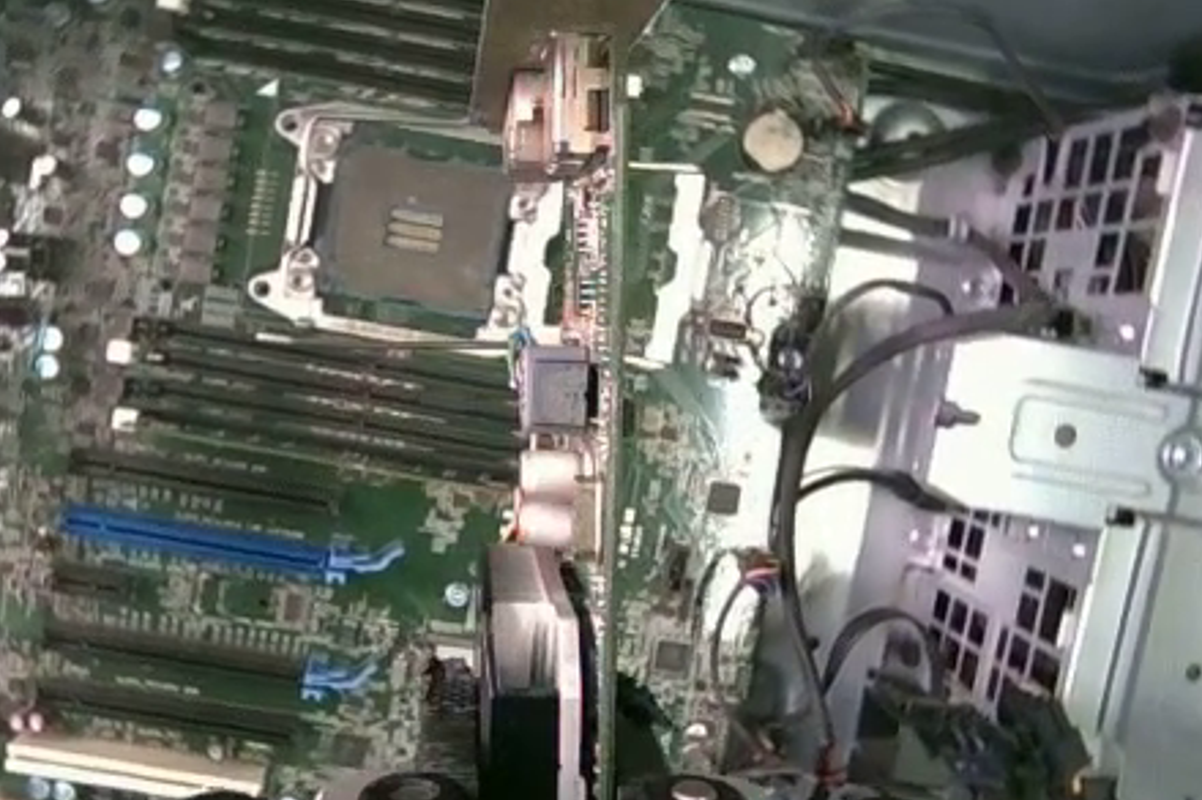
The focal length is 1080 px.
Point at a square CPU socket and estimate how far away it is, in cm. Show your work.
Pixel: (416, 227)
Opposite edges: (323, 213), (503, 247)
Size in the image = √((503 - 323)² + (247 - 213)²) = 183 px
Physical size ≈ 6.1 cm
Depth = focal length × physical size / size in the image = 1080 × 6.1 / 183 = 36.0 cm
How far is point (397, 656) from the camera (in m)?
0.374
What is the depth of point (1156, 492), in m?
0.297
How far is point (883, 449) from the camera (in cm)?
39.0
